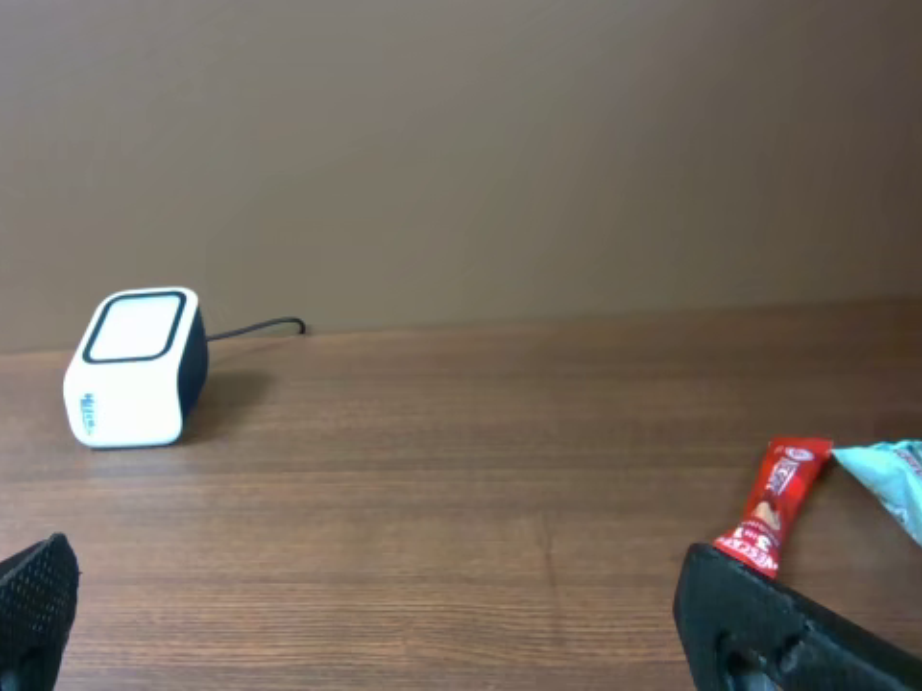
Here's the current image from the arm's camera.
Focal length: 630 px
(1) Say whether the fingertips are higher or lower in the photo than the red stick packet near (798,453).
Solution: Lower.
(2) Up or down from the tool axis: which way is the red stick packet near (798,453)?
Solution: Down.
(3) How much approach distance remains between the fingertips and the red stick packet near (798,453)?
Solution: 24.3 cm.
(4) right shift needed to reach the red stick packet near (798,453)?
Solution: Yes.
